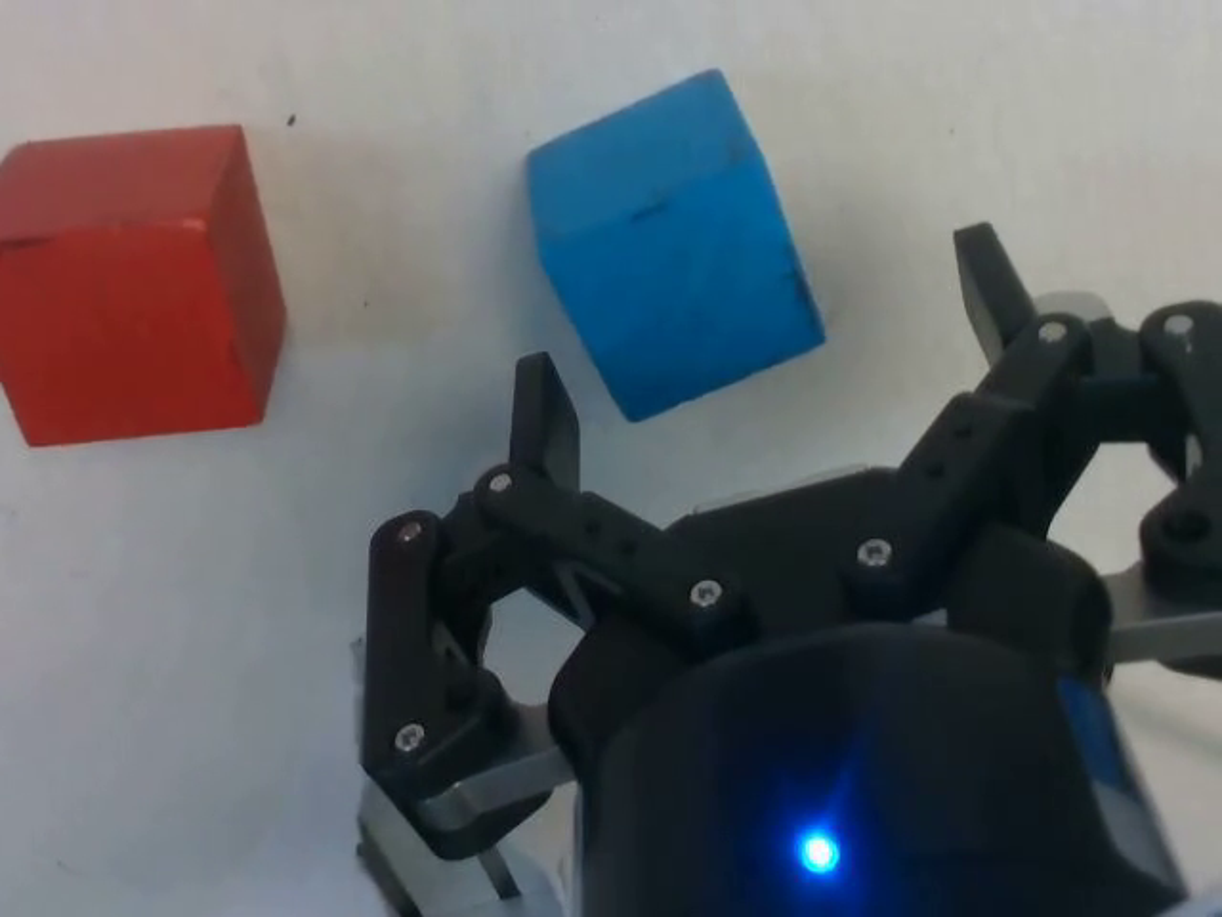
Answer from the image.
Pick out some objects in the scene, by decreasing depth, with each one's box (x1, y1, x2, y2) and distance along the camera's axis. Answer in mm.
blue cube: [527, 71, 825, 420]; 231 mm
red cube: [0, 126, 284, 445]; 228 mm

